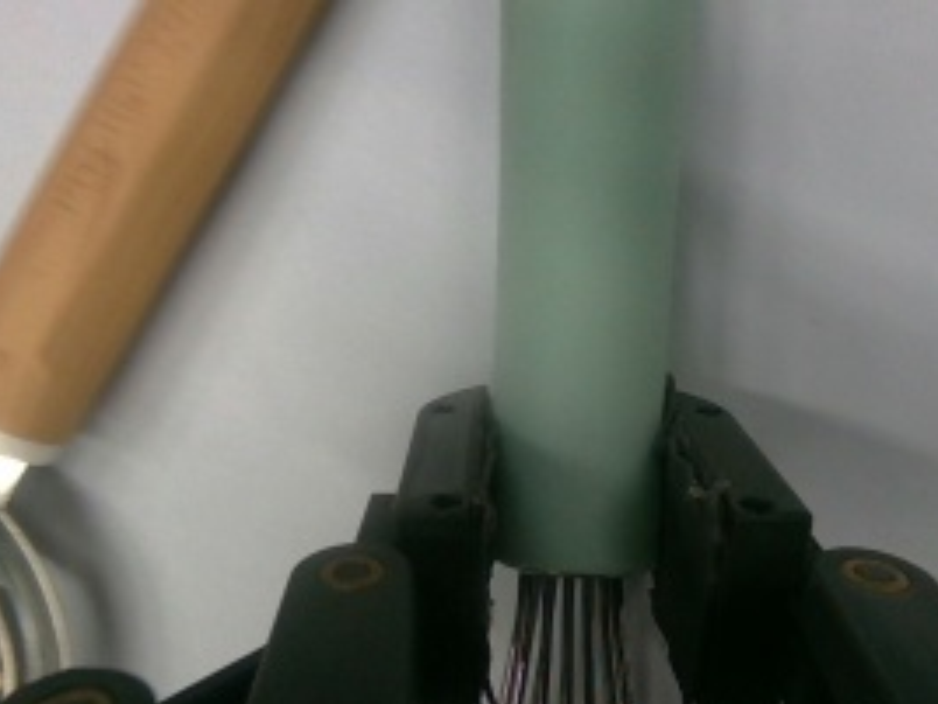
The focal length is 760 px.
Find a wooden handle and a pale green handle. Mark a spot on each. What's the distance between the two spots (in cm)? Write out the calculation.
Wooden handle: at (169, 113), depth ≈ 10.4 cm
Pale green handle: at (593, 50), depth ≈ 7.9 cm
Difference across the image ≈ 5.5 cm
Depth difference = 10.4 - 7.9 = 2.5 cm
Total distance = √(difference across the image² + depth difference²) = √(5.5² + 2.5²) = 6.0 cm
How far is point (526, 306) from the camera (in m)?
0.087
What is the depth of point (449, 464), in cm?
8.4
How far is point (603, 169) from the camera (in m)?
0.082
